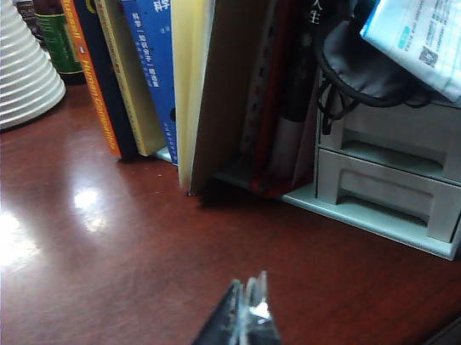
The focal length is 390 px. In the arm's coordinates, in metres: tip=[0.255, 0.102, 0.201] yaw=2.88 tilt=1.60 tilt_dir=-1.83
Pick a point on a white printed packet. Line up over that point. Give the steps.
White printed packet: at (441, 35)
Where the gripper would land: below the image
Offset right in the image ≈ 0.107 m
Offset up in the image ≈ 0.178 m
Image right, in the arm's axes = (cos(yaw), sin(yaw)) = (cos(2.88), sin(2.88)) = (-0.966, 0.259)
Image up, in the arm's axes = (-sin(yaw), cos(yaw)) = (-0.259, -0.966)
Move = offset right × image right + offset up × image up = 0.107 × (-0.966, 0.259) + 0.178 × (-0.259, -0.966) = (-0.149, -0.144) m
New position = tip + move = (0.255, 0.102) + (-0.149, -0.144) = (0.106, -0.042) m
Length of the move = √((-0.149)² + (-0.144)²) = 0.207 m
Lined up already (within 0.02 m)? 0.207 ≥ 0.02, so no
